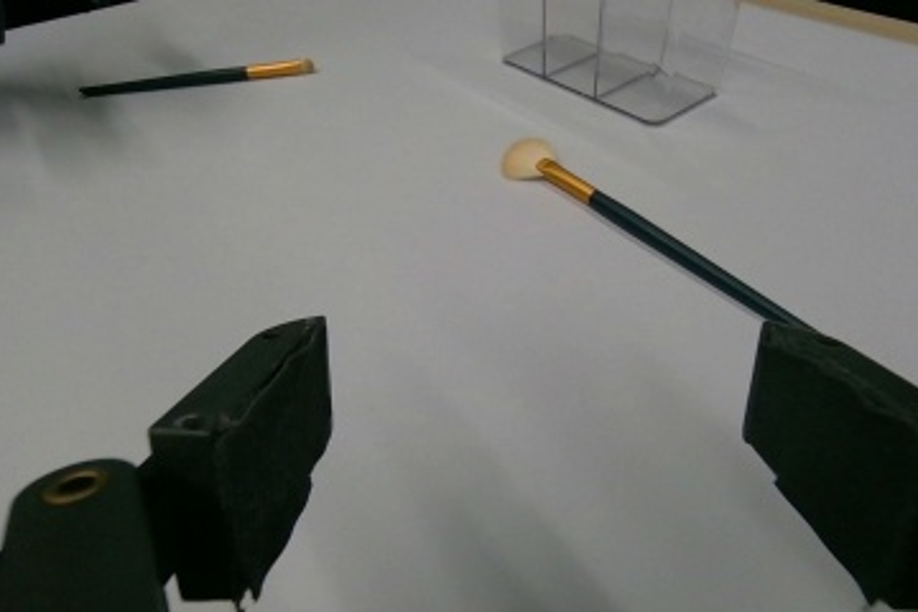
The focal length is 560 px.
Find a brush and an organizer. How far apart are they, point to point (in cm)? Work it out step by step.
Brush: pixel (531, 161), depth ≈ 26.1 cm
Organizer: pixel (633, 52), depth ≈ 27.5 cm
Difference in the image plane ≈ 7.8 cm
Depth difference = 27.5 − 26.1 = 1.4 cm
Distance = √(difference in the image plane² + depth difference²) = √(7.8² + 1.4²) = 7.9 cm
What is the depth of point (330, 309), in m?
0.214
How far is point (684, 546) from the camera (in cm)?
14.3
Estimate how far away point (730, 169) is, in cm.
25.9
